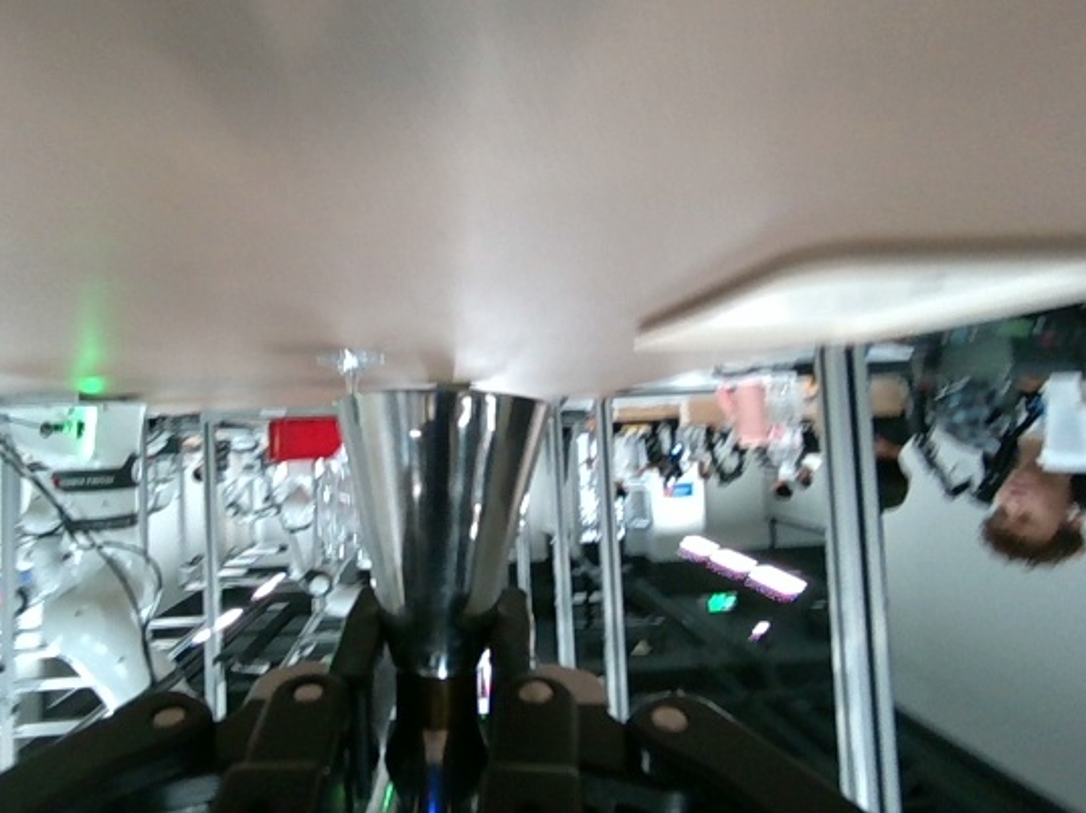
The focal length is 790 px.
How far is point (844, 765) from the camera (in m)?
0.75
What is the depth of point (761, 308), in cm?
50.3
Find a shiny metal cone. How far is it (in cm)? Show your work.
Pixel: (439, 458)
Edge pixels: (401, 669), (447, 386)
Apparent span = sqrt((447 - 401)**2 + (669 - 386)**2) = 287 px
Physical span ~ 5.2 cm
Distance = focal length * physical span / apparent span = 790 * 5.2 / 287 = 14.3 cm
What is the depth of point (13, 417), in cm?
121.9
